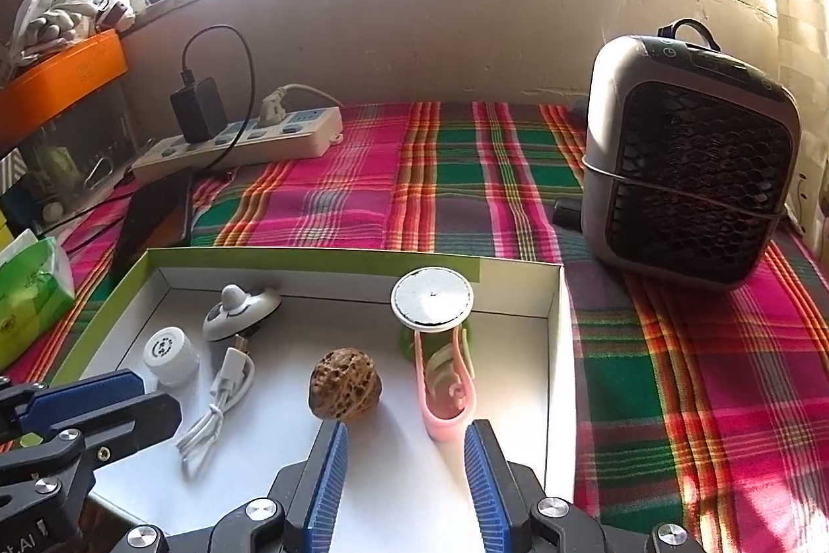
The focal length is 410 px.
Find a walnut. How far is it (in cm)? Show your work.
Position in the image: (344, 382)
Edges: (310, 379), (380, 389)
Span in pixels = sqrt((380 - 310)^2 + (389 - 379)^2) = 71 px
Real span ≈ 2.8 cm
Distance from the camera = focal length * real span / span in pixels = 410 * 2.8 / 71 = 16.2 cm
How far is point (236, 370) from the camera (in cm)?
17.8
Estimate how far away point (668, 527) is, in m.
0.065
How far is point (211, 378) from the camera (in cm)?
19.1
